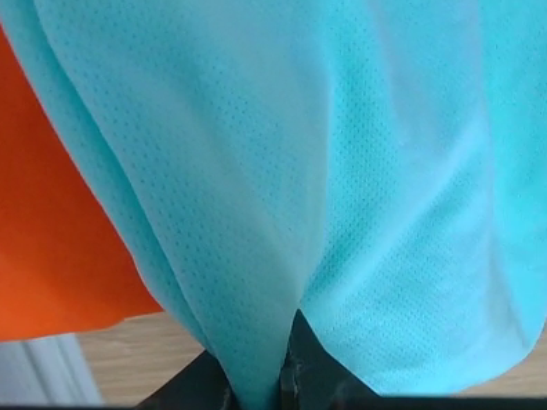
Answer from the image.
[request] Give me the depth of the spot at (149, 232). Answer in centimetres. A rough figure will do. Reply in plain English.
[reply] The spot at (149, 232) lies at roughly 10 centimetres from the camera.
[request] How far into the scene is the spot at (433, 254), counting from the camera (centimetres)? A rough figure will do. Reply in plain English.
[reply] The spot at (433, 254) sits 16 centimetres from the camera.
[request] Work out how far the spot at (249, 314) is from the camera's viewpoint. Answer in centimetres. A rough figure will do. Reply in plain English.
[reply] The spot at (249, 314) has a depth from the camera of 10 centimetres.
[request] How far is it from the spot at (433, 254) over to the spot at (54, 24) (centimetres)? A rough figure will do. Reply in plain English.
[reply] Going straight from the spot at (433, 254) to the spot at (54, 24) covers 12 centimetres.
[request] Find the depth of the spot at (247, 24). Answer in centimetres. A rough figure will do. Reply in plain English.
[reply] Along the camera's viewing axis, the spot at (247, 24) is 11 centimetres out.
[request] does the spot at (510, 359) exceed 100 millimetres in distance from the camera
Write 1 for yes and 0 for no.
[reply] 1
